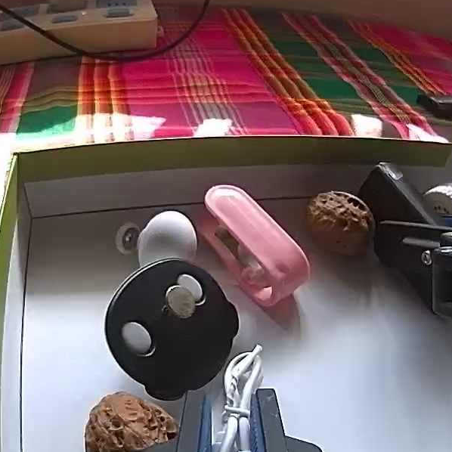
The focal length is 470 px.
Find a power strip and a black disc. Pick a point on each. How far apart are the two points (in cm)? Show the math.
Power strip: pixel (16, 35), depth: about 28.1 cm
Black disc: pixel (169, 330), depth: about 13.8 cm
Offset in the image plane: about 24.0 cm
Depth offset = 28.1 - 13.8 = 14.3 cm
Straight-line distance = sqrt(offset in the image plane^2 + depth offset^2) = sqrt(24.0^2 + 14.3^2) = 27.9 cm
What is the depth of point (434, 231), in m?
0.163
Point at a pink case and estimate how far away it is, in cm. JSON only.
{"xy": [257, 245], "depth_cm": 16.2}
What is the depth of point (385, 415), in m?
0.150
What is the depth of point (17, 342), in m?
0.145
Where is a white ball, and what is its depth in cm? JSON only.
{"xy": [169, 234], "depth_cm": 15.9}
